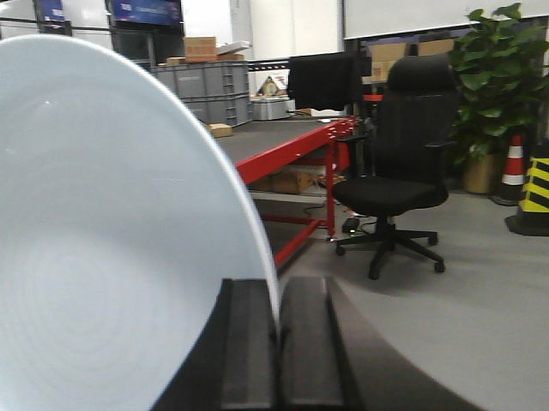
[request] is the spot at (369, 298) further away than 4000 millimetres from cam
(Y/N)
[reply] N.
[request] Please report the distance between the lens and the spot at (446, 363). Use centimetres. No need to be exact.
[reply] Around 164 centimetres.
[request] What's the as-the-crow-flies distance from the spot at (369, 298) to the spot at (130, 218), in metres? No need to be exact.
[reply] Around 2.02 metres.
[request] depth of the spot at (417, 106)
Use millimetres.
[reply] Around 2532 millimetres.
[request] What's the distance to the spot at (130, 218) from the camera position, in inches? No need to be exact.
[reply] Around 6 inches.
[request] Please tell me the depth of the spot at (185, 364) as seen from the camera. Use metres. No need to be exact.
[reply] Around 0.08 metres.
